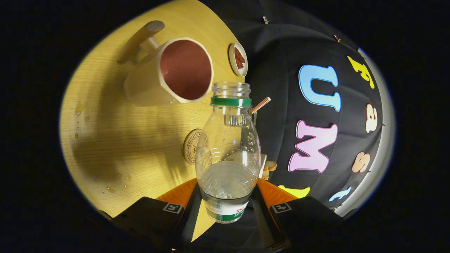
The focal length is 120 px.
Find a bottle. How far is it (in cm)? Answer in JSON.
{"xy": [227, 158], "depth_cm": 9.1}
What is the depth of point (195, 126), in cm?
24.7
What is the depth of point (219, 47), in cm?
33.2
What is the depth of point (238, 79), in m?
0.499
